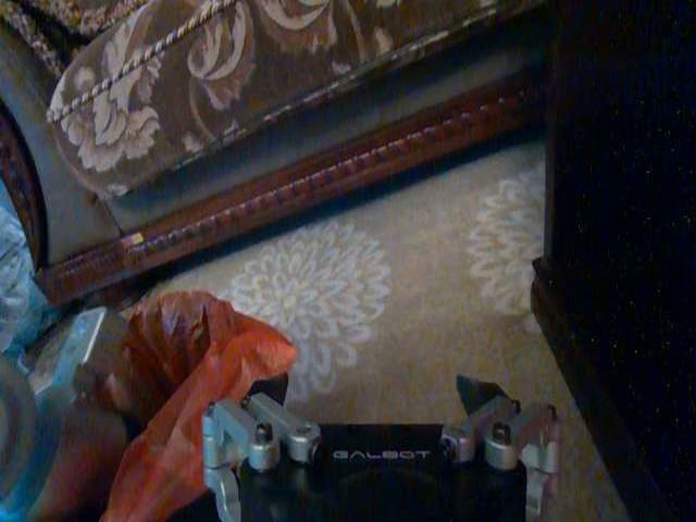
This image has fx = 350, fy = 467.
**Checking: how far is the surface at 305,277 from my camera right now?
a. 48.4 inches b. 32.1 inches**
b

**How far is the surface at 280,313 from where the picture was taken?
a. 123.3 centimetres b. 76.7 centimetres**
b

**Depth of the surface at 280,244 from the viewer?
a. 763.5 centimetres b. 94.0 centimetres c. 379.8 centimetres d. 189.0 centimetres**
b

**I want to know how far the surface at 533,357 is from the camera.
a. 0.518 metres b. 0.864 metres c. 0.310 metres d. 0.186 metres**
a

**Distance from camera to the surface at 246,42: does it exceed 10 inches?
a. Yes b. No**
a

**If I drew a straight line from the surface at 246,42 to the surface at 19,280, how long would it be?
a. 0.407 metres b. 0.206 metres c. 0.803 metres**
c

